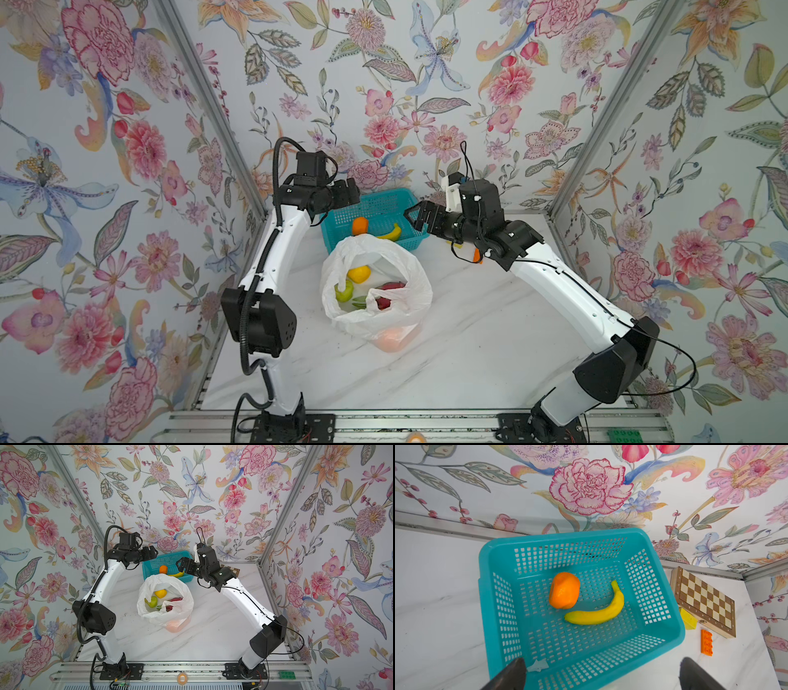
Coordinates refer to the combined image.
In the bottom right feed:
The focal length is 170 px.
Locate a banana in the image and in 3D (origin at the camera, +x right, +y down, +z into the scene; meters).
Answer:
(597, 612), at (0.014, 0.095, 0.376)

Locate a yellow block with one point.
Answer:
(688, 620)

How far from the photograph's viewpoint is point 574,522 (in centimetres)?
41.9

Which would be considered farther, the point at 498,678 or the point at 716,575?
the point at 716,575

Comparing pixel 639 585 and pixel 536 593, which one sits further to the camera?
pixel 639 585

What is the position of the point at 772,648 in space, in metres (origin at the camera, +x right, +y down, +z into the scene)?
(0.691, 0.291, 0.586)

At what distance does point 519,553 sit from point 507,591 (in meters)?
0.072

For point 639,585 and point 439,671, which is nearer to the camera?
point 439,671

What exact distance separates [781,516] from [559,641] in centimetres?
61.6

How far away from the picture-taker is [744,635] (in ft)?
1.757

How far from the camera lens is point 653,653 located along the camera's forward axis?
305mm

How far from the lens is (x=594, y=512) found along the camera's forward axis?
39.0 cm

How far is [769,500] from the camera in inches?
14.03

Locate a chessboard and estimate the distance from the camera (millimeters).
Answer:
[705,603], 491 millimeters

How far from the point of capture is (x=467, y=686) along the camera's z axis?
0.295 meters

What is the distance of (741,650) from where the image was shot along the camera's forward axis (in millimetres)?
506

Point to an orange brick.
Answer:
(705, 642)

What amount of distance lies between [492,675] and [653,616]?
334 millimetres

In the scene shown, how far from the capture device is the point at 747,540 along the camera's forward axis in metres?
0.494

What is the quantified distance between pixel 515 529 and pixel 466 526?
10.2cm

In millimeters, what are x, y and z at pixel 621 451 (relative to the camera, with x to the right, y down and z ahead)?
(49, -177, 275)
